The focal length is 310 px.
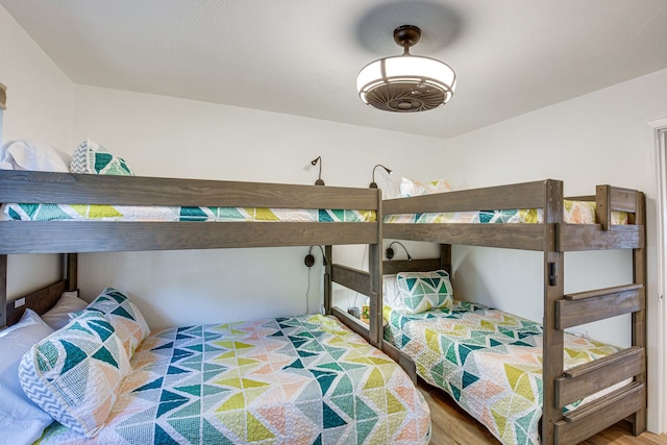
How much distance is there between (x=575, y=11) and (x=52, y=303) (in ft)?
11.3

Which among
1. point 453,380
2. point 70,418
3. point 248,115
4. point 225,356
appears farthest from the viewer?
point 248,115

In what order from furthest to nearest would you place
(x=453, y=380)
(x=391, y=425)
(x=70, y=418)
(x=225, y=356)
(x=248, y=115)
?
(x=248, y=115) > (x=453, y=380) > (x=225, y=356) > (x=391, y=425) > (x=70, y=418)

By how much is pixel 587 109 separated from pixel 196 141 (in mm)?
3182

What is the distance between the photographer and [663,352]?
2.06m

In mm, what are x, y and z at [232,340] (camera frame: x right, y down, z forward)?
(-714, 836, 2203)

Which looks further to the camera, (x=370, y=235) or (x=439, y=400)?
(x=439, y=400)

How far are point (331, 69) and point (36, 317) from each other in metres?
2.25

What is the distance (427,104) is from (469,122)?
160 centimetres

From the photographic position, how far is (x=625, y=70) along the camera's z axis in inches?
80.8

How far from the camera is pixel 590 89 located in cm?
235

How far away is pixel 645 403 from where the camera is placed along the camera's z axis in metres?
2.08

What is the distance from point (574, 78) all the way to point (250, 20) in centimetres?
219

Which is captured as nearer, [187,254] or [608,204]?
[608,204]

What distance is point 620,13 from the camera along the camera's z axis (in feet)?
4.88

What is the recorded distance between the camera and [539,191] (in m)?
1.66

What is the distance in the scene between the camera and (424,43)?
1.75 m

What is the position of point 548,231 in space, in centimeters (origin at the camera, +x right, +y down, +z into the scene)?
(113, 5, 163)

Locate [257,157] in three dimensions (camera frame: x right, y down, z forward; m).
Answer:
(-0.70, -0.60, 2.86)

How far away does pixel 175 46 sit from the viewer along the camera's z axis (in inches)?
72.0

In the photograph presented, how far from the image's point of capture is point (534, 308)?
110 inches

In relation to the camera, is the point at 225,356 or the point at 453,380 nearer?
the point at 225,356

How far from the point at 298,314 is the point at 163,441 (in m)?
1.69
